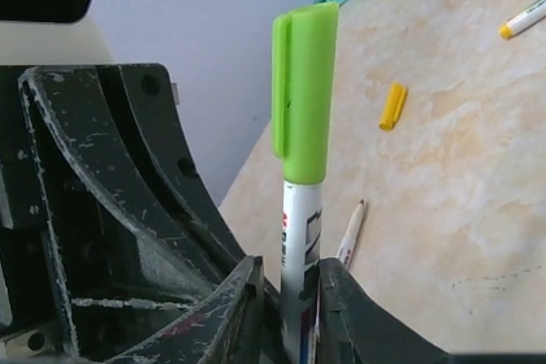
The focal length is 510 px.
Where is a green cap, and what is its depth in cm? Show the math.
Location: (306, 30)
Opposite edges: (294, 182), (306, 7)
Apparent span = sqrt((306 - 294)**2 + (182 - 7)**2) = 175 px
Actual span ~ 4.0 cm
Distance from the camera = focal length * actual span / apparent span = 510 * 4.0 / 175 = 11.7 cm
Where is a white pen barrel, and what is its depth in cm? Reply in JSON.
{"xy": [302, 199], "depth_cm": 12.8}
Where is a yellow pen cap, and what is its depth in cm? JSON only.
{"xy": [398, 92], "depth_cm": 41.3}
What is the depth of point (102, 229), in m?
0.173
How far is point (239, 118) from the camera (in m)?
0.710
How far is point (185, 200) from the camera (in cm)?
16.8
